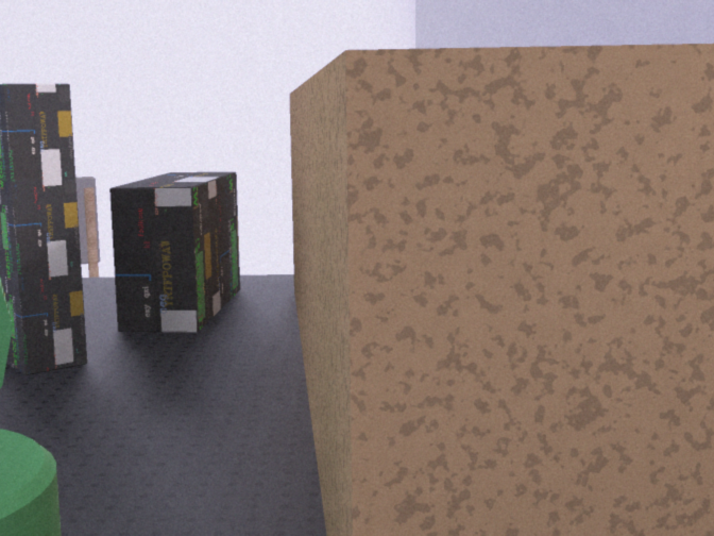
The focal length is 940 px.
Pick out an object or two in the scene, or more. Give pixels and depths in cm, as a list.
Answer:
- box [35, 222]: 55.7 cm

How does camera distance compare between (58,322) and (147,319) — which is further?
(147,319)

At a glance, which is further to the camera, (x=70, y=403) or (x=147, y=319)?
(x=147, y=319)

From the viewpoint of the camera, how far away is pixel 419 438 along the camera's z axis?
220mm

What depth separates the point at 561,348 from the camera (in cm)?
22.0

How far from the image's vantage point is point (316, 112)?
0.342 metres

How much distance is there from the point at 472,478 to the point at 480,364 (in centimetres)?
2.8

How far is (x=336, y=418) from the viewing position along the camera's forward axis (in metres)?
0.274

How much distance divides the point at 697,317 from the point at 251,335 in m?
0.467

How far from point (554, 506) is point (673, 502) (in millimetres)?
29

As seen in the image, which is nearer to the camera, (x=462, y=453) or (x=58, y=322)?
(x=462, y=453)

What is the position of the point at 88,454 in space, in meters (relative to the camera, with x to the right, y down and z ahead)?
(-0.126, 0.087, 0.434)

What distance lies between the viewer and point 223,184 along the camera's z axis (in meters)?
0.757

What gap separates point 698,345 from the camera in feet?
0.730

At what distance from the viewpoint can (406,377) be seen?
218mm

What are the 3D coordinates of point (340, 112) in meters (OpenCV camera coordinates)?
(-0.004, -0.037, 0.224)

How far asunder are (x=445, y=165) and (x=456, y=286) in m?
0.028

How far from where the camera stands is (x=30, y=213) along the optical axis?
55.4 centimetres
